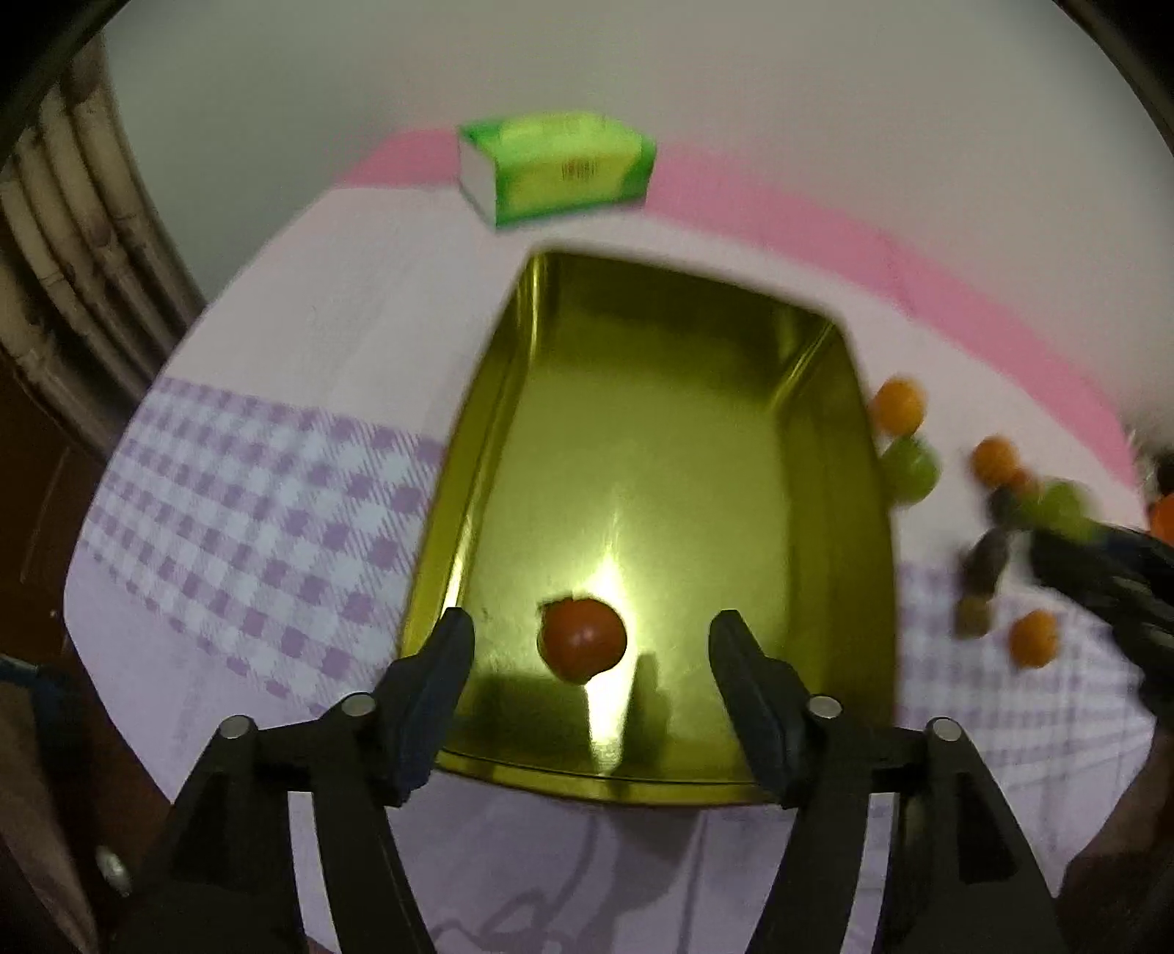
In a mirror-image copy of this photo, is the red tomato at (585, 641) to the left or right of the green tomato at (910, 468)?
Right
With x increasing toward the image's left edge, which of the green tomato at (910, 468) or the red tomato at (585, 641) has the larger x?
The red tomato
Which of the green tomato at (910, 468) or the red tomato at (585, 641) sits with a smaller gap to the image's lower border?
The red tomato
